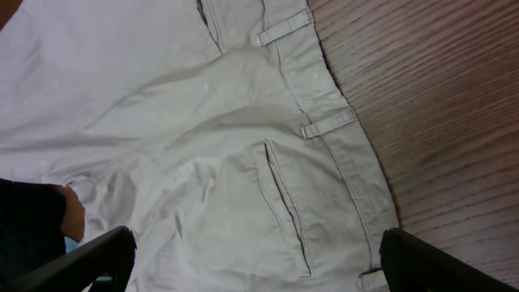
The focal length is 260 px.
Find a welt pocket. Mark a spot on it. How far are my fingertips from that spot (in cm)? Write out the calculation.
Where the fingertips would meet: pixel (256, 241), depth ~ 9.5 cm
Welt pocket: pixel (280, 202), depth ~ 27.9 cm
Forward = object depth - fingertip depth = 27.9 - 9.5 = 18.4 cm
Right of the fingertips ~ 2.5 cm
Down from the fingertips ~ 2.6 cm
Total distance = sqrt(forward**2 + right**2 + down**2) = sqrt(18.4**2 + 2.5**2 + 2.6**2) = 18.8 cm
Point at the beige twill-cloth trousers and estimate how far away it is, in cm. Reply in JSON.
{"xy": [177, 112], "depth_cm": 32.3}
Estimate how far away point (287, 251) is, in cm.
28.0
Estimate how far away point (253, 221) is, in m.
0.293
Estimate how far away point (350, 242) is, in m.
0.264
